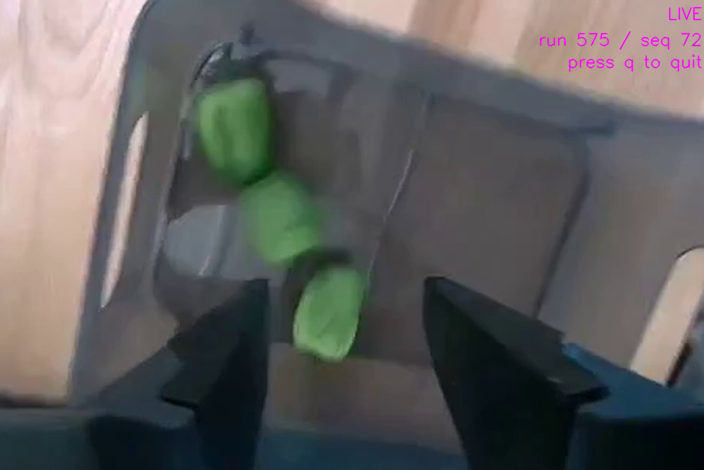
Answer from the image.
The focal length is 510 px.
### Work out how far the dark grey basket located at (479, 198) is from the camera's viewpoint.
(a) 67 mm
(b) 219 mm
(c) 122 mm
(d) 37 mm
b

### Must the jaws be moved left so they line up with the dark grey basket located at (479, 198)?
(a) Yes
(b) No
b

